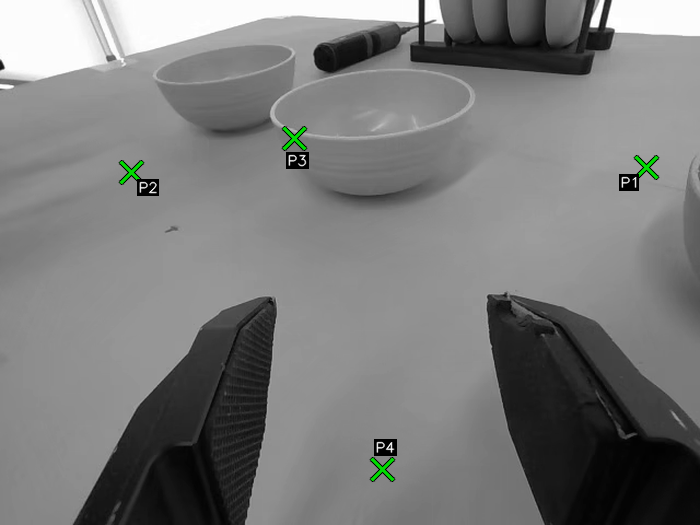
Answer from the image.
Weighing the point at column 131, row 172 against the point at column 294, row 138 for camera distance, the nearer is the point at column 294, row 138.
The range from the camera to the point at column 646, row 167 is 28.6 centimeters.
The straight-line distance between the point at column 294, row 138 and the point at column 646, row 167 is 23.5 centimeters.
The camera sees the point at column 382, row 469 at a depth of 13.3 centimeters.
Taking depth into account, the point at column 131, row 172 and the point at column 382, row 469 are 32.3 centimeters apart.
